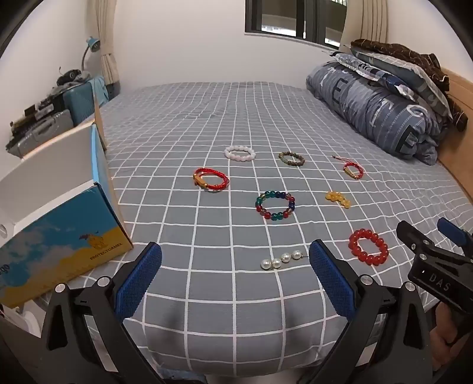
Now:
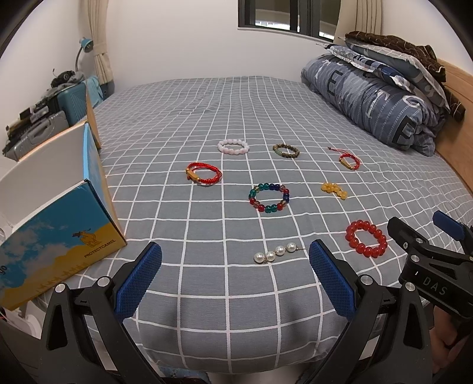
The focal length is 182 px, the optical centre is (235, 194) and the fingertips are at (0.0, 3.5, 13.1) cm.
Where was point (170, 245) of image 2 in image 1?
[177, 250]
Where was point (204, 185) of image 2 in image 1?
[211, 191]
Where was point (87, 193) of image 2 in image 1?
[97, 196]
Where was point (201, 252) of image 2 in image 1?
[208, 257]
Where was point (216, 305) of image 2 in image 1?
[223, 310]
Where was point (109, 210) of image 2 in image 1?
[117, 213]
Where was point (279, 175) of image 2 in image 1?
[284, 183]
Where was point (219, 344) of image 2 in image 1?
[225, 348]
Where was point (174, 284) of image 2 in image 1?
[182, 288]
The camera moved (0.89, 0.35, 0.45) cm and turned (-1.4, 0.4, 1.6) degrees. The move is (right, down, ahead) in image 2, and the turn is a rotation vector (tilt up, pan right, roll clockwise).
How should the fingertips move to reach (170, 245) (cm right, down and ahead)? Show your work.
In image 1: (177, 250)
Lens distortion: small
Without the rotation = (177, 250) rotated by (1.4, -0.4, -1.6) degrees = (178, 247)
Parallax in x = 178 - 170 = 8 px, too small to triangulate
Depth: about 21.0 cm
Right of the camera: about -8.1 cm
Down from the camera: about 6.4 cm
From the fingertips = (right, down, depth) - fingertips = (-8.1, 6.4, 21.0) - (0.0, 3.5, 13.1) = (-8.1, 2.9, 7.9) cm
Between the fingers? no
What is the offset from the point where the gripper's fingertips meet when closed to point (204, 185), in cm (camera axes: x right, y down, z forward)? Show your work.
In image 1: (211, 191)
Lens distortion: small
Without the rotation = (211, 191) rotated by (1.4, -0.4, -1.6) degrees = (210, 187)
Parallax in x = 210 - 204 = 6 px, too small to triangulate
Depth: about 29.9 cm
Right of the camera = (x - centre x) * depth / focal length = (204 - 235) * 29.9 / 182 = -5.1 cm
Down from the camera = (y - centre y) * depth / focal length = (185 - 194) * 29.9 / 182 = -1.5 cm
From the fingertips = (right, down, depth) - fingertips = (-5.1, -1.5, 29.9) - (0.0, 3.5, 13.1) = (-5.1, -5.0, 16.8) cm
Between the fingers? no
